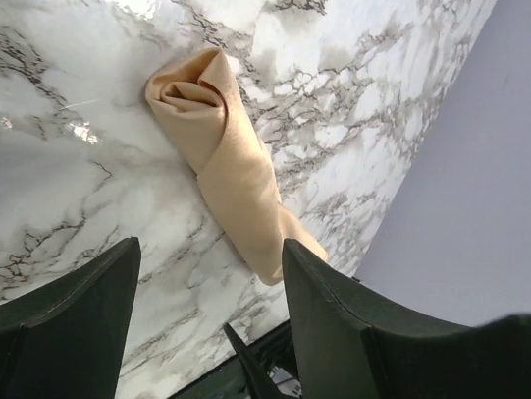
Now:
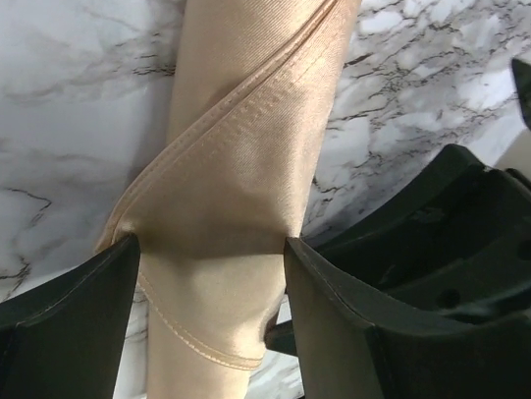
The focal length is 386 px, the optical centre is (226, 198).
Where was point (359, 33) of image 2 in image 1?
[273, 94]
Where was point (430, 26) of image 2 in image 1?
[304, 94]
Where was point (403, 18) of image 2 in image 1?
[293, 88]
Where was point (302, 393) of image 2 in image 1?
[206, 369]
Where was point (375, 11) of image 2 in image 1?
[281, 83]
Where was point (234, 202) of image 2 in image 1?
[218, 182]
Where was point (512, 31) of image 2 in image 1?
[340, 103]
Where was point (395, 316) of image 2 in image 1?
on the gripper
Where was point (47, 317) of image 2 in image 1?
on the gripper
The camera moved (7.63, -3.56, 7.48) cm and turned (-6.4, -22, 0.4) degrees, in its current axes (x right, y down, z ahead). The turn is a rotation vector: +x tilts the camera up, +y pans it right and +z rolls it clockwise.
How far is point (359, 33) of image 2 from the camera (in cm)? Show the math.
Match in image 1: (273, 94)
Lens distortion: small
With the camera's turn undone = (273, 94) rotated by (6.4, 22, -0.4) degrees = (444, 27)
Parallax in x = 444 - 359 = 85 px
Pixels from centre = 444 - 226 = 218 px
Depth = (focal length * move right - pixels from centre * move ahead) / parallax = (386 * 7.63 - 218 * 7.48) / 85 = (2945.18 - 1630.64) / 85 = 1314.54 / 85 = 15.5 cm
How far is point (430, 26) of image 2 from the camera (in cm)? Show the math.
Match in image 1: (304, 94)
Lens distortion: small
With the camera's turn undone = (304, 94) rotated by (6.4, 22, -0.4) degrees = (488, 21)
Parallax in x = 488 - 430 = 58 px
Pixels from centre = 488 - 226 = 262 px
Depth = (focal length * move right - pixels from centre * move ahead) / parallax = (386 * 7.63 - 262 * 7.48) / 58 = (2945.18 - 1959.76) / 58 = 985.42 / 58 = 17.0 cm
